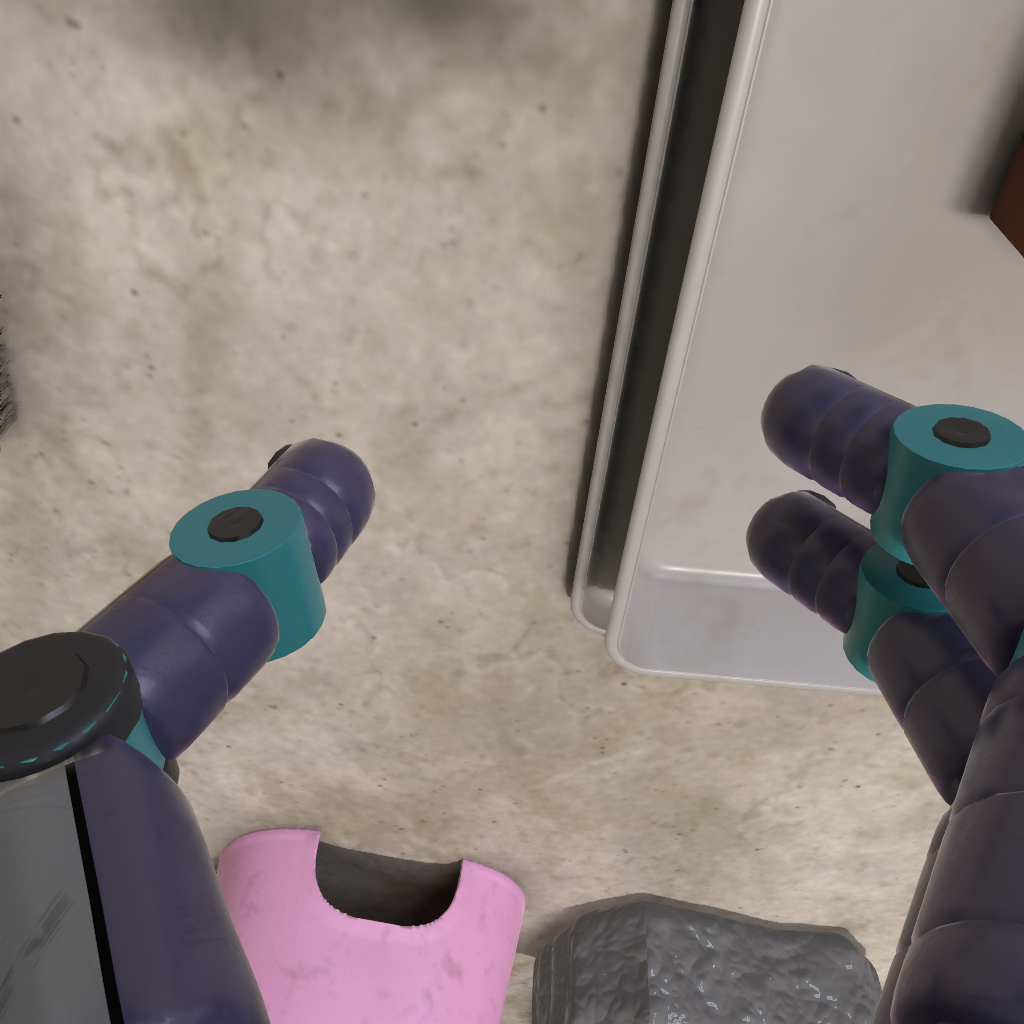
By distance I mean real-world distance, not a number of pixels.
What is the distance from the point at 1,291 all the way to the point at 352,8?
0.664 ft

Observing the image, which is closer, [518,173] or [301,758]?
[518,173]

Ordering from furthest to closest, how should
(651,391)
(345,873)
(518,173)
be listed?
(345,873) > (651,391) > (518,173)

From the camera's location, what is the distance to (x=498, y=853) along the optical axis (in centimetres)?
69.5

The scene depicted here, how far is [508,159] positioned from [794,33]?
10.6 cm

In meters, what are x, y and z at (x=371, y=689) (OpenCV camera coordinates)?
(-0.091, 0.116, 0.554)

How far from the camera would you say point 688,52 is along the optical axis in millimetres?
290

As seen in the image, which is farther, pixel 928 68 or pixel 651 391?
pixel 651 391

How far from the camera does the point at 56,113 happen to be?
1.052 ft

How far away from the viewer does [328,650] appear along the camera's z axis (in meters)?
0.529

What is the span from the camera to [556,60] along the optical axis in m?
0.299

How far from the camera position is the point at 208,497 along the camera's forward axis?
0.448 meters

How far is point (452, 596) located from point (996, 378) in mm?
292

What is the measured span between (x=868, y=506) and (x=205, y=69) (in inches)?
11.96

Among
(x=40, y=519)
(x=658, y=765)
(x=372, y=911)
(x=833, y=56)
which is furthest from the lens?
(x=372, y=911)

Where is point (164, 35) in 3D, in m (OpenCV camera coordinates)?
(-0.123, -0.168, 0.300)

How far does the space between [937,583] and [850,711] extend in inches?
19.77

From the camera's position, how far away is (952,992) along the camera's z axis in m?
0.048

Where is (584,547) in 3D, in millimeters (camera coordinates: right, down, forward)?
(37, 18, 429)

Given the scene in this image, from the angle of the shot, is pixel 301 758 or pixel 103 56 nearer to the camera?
pixel 103 56

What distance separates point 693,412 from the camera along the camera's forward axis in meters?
0.388

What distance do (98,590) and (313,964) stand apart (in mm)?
327

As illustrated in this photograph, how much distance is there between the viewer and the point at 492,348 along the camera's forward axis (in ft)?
1.240
